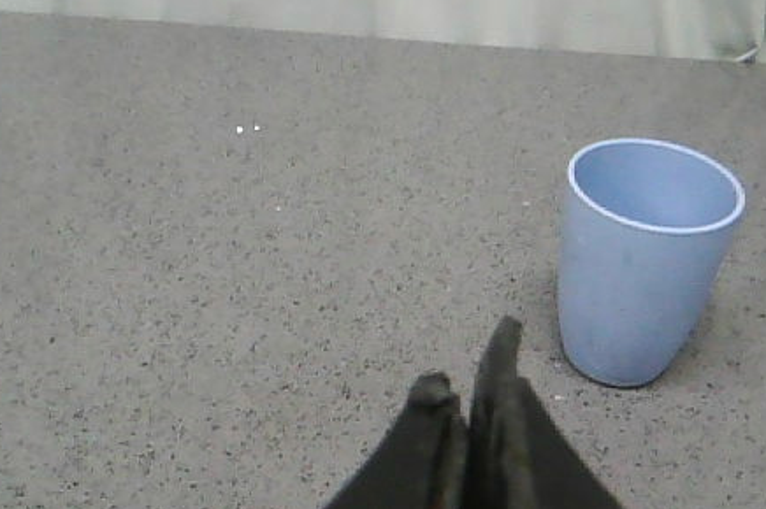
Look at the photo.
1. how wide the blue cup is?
Around 0.070 metres across.
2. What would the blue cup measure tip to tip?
About 0.119 metres.
